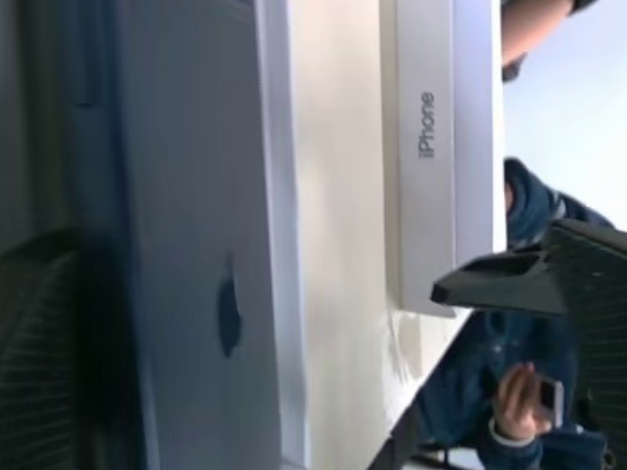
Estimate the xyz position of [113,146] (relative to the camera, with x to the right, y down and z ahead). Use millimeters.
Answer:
(-25, -11, 78)

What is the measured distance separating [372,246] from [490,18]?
151 mm

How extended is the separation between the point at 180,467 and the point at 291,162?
0.381 feet

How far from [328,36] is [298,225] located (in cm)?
6.7

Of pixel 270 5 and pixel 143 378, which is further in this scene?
pixel 270 5

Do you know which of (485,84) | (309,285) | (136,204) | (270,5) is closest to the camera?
(136,204)

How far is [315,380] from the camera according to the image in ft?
0.756

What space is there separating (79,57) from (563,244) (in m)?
0.074

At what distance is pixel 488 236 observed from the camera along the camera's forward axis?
36.2 cm

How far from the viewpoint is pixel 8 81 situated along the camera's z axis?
94 mm

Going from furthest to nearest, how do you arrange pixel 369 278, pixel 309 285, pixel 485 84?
pixel 485 84
pixel 369 278
pixel 309 285

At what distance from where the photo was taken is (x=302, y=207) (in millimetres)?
205

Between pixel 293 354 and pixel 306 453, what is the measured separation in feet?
0.130

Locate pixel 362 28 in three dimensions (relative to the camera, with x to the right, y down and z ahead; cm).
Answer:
(1.9, -8.0, 24.1)

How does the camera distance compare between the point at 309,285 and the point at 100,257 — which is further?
the point at 309,285

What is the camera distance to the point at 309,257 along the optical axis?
0.700 ft

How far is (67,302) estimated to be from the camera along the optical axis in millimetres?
76

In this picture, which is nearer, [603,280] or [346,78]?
[603,280]

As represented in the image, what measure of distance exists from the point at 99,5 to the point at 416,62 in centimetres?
21.1

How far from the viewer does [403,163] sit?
0.938 feet

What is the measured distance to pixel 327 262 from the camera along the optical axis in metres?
0.229

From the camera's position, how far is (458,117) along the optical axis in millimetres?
345

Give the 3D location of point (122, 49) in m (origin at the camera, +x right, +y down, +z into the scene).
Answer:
(-0.024, -0.024, 0.078)
